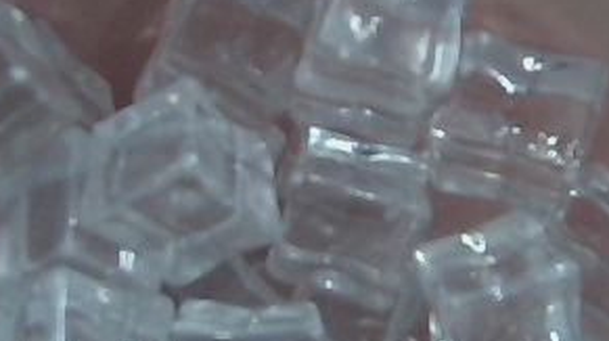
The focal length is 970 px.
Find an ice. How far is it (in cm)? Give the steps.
Location: (381, 42)
Endpoints: (315, 13), (457, 50)
Apparent size = √((457 - 315)² + (50 - 13)²) = 147 px
True size ≈ 2.3 cm
Distance = focal length · true size / apparent size = 970 · 2.3 / 147 = 15.2 cm
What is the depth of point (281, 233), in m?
0.155
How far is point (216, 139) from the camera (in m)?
0.154
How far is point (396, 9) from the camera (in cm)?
15.0
